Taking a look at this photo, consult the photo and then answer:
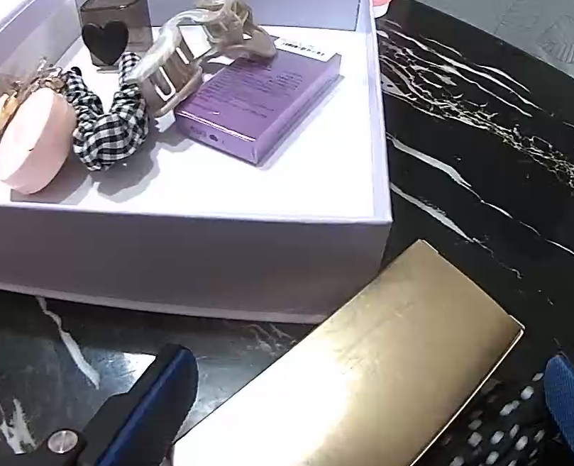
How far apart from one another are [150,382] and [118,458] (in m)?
0.024

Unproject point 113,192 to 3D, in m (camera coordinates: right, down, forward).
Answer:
(-0.082, -0.018, 0.193)

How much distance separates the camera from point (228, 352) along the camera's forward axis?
0.497 ft

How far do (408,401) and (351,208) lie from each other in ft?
0.325

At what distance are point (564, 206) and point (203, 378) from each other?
7.38 inches

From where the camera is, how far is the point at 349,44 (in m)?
0.270

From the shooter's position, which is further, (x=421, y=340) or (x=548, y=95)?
(x=548, y=95)

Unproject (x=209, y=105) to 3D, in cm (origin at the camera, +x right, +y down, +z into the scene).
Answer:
(-3.9, -6.1, 20.3)

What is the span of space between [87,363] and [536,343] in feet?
0.569

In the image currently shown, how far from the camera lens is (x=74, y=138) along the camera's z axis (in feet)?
0.589

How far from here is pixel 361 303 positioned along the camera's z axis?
0.119 metres

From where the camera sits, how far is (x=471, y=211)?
0.188 m

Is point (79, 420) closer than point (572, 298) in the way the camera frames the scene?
Yes

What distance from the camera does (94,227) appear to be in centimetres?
12.2

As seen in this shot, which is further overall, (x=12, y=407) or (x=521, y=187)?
(x=521, y=187)

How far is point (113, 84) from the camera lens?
24.6 centimetres

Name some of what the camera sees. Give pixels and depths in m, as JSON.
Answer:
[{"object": "checked scrunchie", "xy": [111, 128], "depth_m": 0.176}, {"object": "pink round case", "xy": [32, 146], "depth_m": 0.167}, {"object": "gold box", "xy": [348, 415], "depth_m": 0.101}, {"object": "purple carton", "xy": [260, 103], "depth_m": 0.204}, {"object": "lilac box", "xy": [157, 235], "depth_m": 0.122}, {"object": "heart", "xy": [114, 25], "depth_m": 0.234}]

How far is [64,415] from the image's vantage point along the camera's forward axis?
135mm
